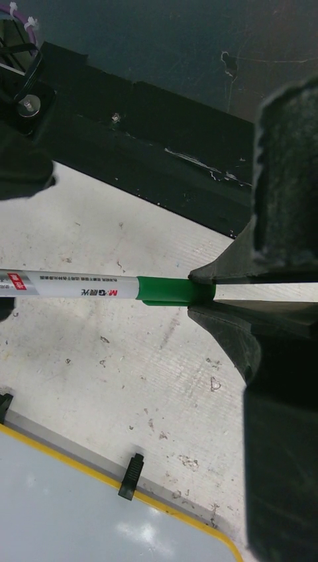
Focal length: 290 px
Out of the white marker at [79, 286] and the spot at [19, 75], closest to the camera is the white marker at [79, 286].
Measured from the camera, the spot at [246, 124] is 0.327m away.
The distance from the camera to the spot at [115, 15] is 0.359m.
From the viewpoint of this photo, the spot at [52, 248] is 0.322m away.
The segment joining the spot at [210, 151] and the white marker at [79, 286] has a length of 0.274m.
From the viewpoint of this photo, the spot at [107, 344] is 0.302m away.
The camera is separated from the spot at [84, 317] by 0.308m.
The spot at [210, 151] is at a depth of 0.325m.
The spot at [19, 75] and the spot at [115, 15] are 0.143m apart.
